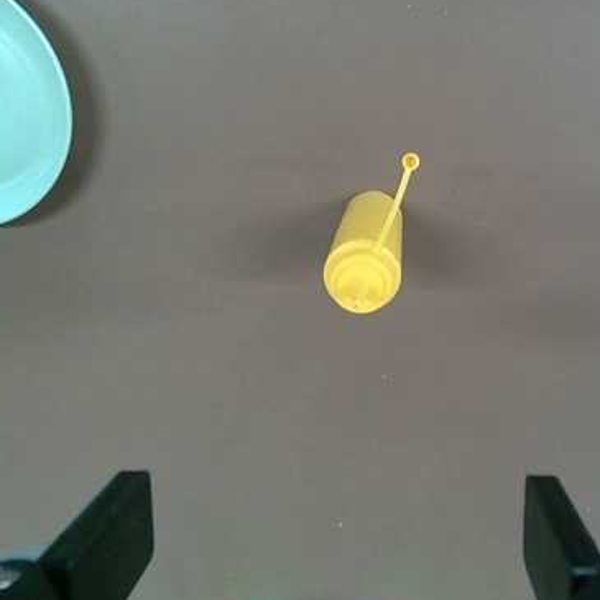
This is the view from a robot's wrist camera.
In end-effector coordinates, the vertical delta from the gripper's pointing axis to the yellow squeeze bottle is 1.3 inches up.
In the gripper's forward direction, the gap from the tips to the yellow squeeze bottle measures 8.2 inches.
